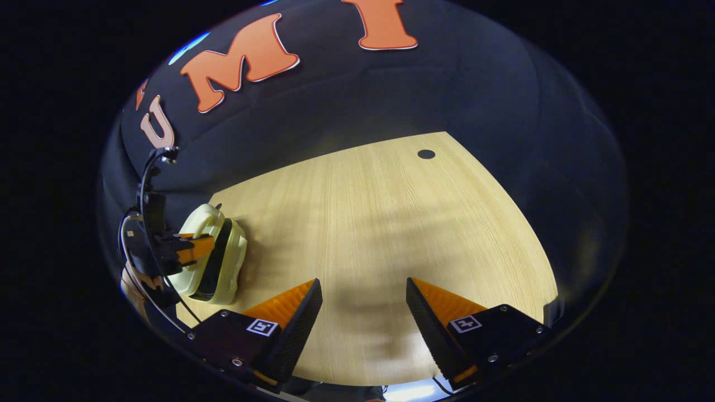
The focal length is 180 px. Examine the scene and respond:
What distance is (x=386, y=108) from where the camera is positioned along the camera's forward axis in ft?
1.483

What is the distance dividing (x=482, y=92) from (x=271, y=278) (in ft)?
2.799

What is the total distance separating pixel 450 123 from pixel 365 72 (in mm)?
343

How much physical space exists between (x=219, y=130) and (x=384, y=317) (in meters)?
0.718

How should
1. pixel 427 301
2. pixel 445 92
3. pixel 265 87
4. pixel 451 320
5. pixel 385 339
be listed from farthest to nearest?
1. pixel 445 92
2. pixel 265 87
3. pixel 385 339
4. pixel 427 301
5. pixel 451 320

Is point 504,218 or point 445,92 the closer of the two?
point 504,218

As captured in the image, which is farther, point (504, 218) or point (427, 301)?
point (504, 218)

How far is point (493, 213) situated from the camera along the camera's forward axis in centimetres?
31.2

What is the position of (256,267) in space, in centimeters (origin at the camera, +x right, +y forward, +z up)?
(-25.2, 36.5, -17.3)

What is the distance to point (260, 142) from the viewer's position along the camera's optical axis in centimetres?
49.7

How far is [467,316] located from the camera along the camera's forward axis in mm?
67

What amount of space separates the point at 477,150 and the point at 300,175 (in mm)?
711

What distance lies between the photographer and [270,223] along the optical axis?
17.91 inches

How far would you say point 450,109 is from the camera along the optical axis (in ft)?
1.459

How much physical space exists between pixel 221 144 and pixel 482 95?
2.990ft

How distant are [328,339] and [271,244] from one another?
288 millimetres

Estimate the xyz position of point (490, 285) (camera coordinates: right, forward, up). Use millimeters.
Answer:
(231, 221, -159)

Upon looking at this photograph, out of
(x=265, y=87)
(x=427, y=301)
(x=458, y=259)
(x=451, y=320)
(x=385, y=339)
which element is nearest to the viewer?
(x=451, y=320)

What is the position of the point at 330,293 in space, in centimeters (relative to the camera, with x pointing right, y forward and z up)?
(-5.3, 29.4, -18.7)

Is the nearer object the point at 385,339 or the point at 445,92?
the point at 385,339

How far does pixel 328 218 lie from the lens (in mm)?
420

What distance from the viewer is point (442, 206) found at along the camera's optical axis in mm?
363

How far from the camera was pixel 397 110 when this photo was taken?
0.458 m
